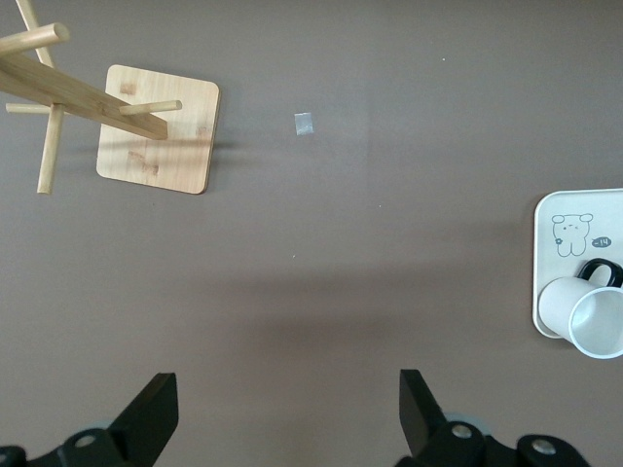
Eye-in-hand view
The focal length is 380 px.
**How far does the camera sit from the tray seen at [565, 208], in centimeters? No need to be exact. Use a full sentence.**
In camera coordinates, the tray seen at [565, 208] has a depth of 55 cm.

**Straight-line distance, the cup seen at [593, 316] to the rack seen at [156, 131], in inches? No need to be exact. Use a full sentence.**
Measured in 3D, the distance from the cup seen at [593, 316] to the rack seen at [156, 131] is 27 in.

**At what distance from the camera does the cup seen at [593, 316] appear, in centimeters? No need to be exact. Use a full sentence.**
Relative to the camera, the cup seen at [593, 316] sits at a depth of 56 cm.

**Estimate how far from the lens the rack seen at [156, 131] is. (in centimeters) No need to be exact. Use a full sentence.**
The estimated depth of the rack seen at [156, 131] from the camera is 51 cm.

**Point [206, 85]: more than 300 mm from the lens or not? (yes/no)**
yes

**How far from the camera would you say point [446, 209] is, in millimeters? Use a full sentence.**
Point [446, 209] appears at a camera distance of 551 mm.

